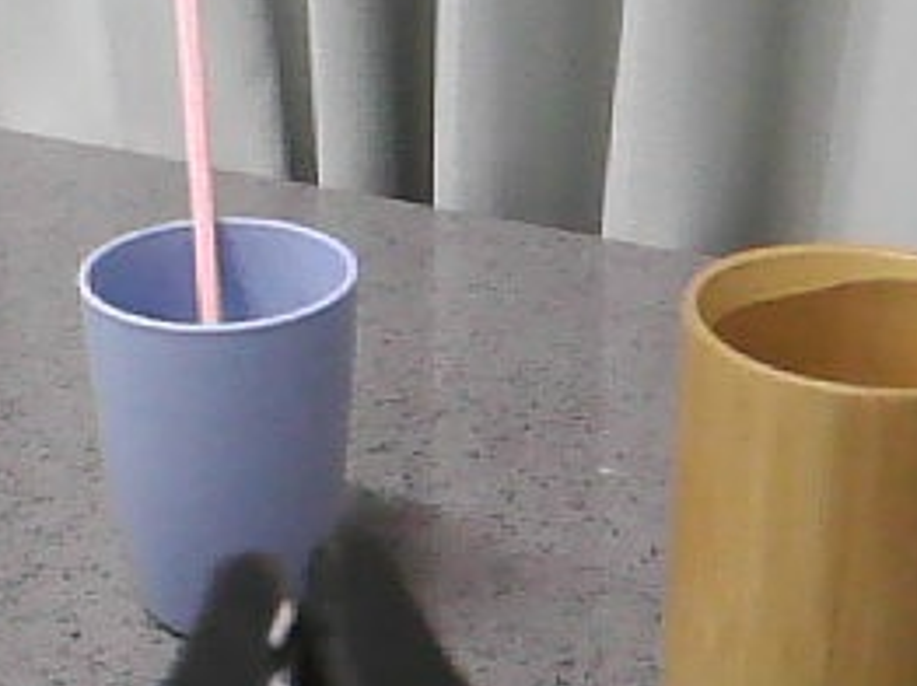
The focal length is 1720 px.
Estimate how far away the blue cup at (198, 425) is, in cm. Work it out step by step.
Actual size ≈ 6.7 cm
Endpoints: (104, 431), (348, 417)
Size in the image = √((348 − 104)² + (431 − 417)²) = 244 px
Distance from the camera = focal length × actual size ÷ size in the image = 1720 × 6.7 ÷ 244 = 47.2 cm
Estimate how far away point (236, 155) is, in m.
0.866
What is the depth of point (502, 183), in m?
0.816
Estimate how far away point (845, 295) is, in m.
0.419
